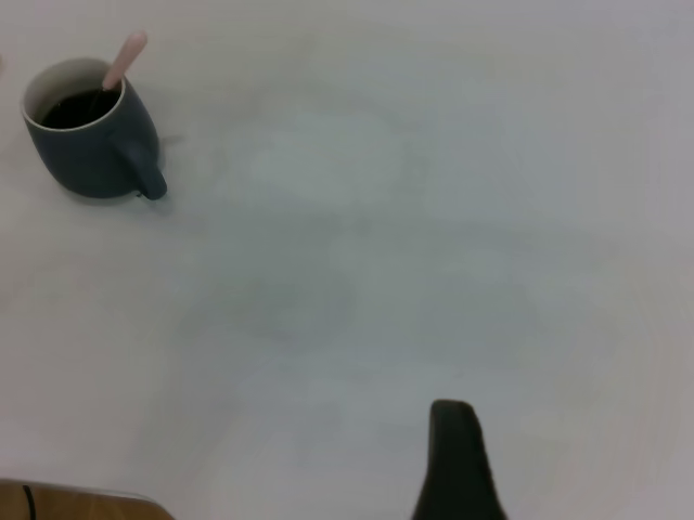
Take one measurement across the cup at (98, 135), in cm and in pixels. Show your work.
Actual size ≈ 9.5 cm
Opposite edges: (43, 163), (147, 111)
Size in the image = sqrt((147 - 43)^2 + (163 - 111)^2) = 116 px
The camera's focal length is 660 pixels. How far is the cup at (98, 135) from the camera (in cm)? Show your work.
Depth = focal length * actual size / size in the image = 660 * 9.5 / 116 = 54.1 cm
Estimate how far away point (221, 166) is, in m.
0.606
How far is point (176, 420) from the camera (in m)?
0.489
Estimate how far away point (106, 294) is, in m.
0.540
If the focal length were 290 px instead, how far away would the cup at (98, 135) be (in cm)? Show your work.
Depth = focal length * actual size / size in the image = 290 * 9.5 / 116 = 23.8 cm
